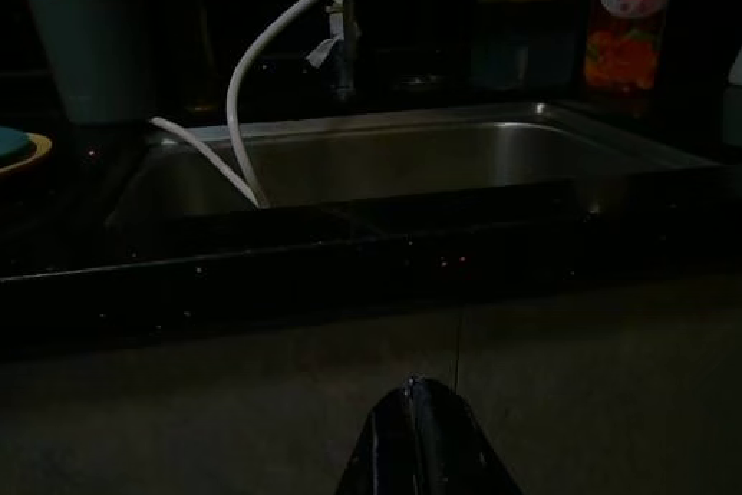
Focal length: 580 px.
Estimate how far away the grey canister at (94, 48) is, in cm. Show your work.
Actual span ≈ 10.6 cm
Opposite edges: (48, 54), (149, 43)
Span in the image = √((149 − 48)² + (54 − 43)²) = 102 px
Distance = focal length × actual span ÷ span in the image = 580 × 10.6 ÷ 102 = 60.3 cm
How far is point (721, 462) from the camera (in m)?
0.535
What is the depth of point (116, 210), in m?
0.501
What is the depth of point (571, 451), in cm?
49.0
